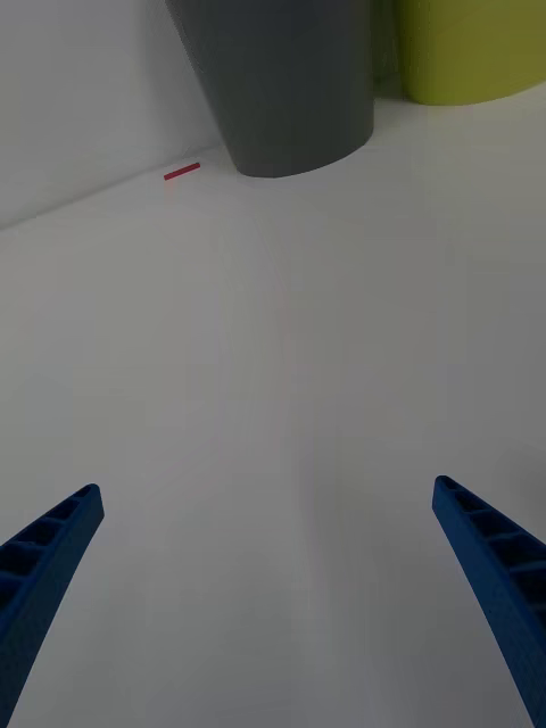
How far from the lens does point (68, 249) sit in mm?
471

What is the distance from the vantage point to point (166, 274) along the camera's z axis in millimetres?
372

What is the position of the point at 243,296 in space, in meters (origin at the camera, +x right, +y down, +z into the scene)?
(-0.020, -0.050, 0.319)

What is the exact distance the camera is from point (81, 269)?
427mm

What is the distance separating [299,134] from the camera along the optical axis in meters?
0.416

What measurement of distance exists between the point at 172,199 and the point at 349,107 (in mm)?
204

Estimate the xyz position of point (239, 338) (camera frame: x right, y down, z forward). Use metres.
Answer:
(-0.021, -0.018, 0.288)

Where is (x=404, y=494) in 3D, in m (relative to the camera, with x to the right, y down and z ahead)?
(0.055, 0.053, 0.186)

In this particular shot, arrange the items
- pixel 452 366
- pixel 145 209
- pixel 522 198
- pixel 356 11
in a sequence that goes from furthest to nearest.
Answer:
pixel 145 209, pixel 356 11, pixel 522 198, pixel 452 366

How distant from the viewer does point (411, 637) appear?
0.150m

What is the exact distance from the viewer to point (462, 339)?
0.235 m

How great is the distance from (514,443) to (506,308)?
0.087 metres

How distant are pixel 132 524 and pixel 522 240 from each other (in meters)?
0.279

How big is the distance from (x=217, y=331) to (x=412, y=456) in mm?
155

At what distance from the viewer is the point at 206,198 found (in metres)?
0.462

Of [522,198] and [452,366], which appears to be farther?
[522,198]

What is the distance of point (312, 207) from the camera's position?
38.4 centimetres

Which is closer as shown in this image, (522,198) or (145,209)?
(522,198)

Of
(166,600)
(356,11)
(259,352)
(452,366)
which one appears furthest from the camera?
(356,11)

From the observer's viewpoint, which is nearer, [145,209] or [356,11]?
[356,11]

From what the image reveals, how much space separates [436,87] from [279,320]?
0.340 meters

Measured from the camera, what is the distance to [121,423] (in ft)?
0.859

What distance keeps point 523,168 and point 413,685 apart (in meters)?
0.347
